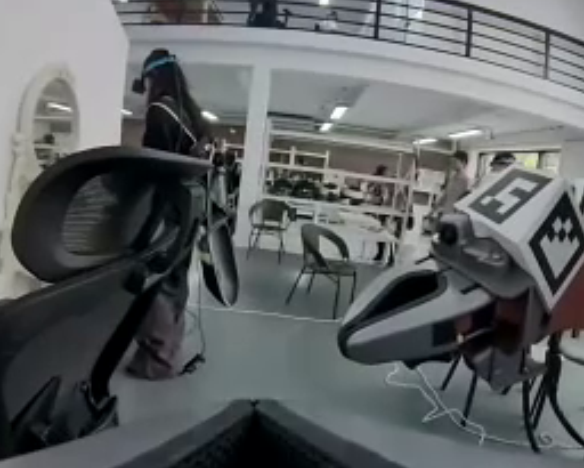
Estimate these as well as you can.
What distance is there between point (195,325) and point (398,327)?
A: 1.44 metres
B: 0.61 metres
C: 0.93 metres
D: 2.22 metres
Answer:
D: 2.22 metres
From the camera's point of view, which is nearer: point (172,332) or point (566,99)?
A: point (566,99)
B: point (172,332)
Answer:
B: point (172,332)
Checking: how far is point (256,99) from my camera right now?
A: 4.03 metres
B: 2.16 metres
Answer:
A: 4.03 metres
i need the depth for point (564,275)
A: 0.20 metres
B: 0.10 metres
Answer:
A: 0.20 metres
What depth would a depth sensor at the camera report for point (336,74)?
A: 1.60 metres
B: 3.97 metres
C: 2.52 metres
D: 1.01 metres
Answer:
B: 3.97 metres
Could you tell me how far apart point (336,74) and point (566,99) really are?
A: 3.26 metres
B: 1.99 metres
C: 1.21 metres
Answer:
A: 3.26 metres
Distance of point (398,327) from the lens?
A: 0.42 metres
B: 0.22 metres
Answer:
B: 0.22 metres
